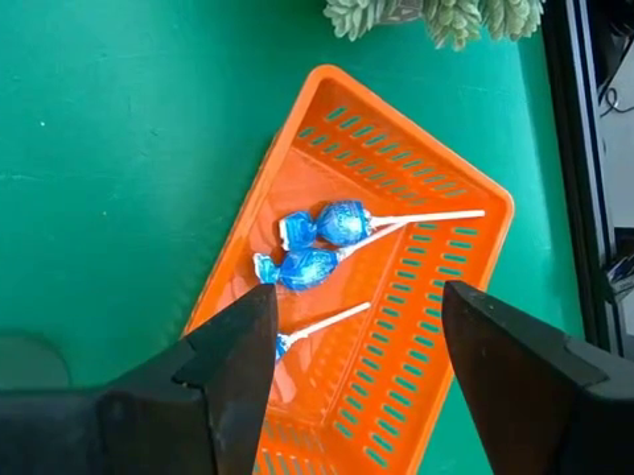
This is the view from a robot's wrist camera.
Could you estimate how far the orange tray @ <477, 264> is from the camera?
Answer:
19.6 centimetres
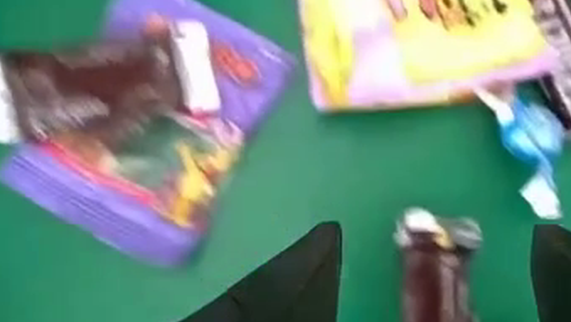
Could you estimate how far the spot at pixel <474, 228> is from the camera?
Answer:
19.0 centimetres
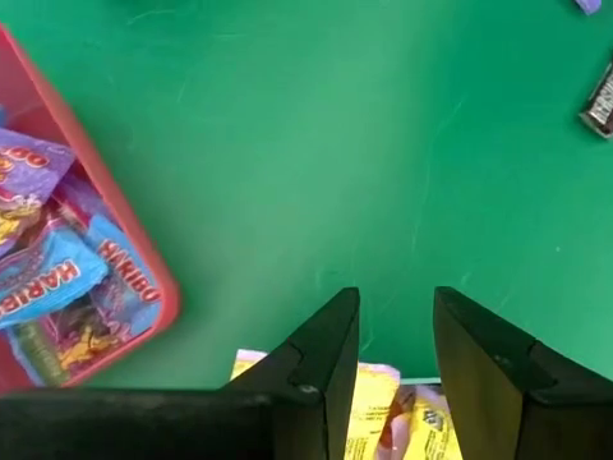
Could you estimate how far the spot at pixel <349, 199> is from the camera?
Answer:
27.7 centimetres
